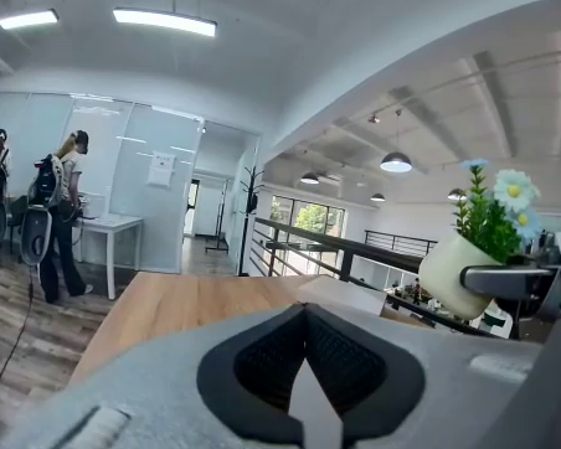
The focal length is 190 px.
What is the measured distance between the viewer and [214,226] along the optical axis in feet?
20.788

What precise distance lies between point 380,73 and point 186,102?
2871mm

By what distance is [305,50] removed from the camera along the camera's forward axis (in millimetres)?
2188

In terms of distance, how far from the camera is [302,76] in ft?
7.804

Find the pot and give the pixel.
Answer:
[454, 275]

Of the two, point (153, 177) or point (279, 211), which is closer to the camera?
point (153, 177)

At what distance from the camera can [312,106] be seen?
1.891 m

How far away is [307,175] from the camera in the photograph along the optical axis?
555.7 centimetres

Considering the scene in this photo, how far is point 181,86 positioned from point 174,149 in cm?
107.6

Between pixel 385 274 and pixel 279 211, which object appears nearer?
pixel 279 211

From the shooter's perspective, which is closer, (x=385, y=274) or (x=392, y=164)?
(x=392, y=164)

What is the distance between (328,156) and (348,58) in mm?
4957

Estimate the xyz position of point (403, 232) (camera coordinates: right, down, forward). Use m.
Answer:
(4.805, 0.369, 6.410)

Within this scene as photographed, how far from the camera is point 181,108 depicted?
8.401ft

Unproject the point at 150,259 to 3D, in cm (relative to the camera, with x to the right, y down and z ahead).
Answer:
(-204.1, 56.5, 271.6)

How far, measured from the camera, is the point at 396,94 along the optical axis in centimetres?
266.7

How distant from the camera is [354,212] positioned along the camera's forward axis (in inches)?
295.43

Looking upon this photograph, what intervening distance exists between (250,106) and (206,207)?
160.09 inches
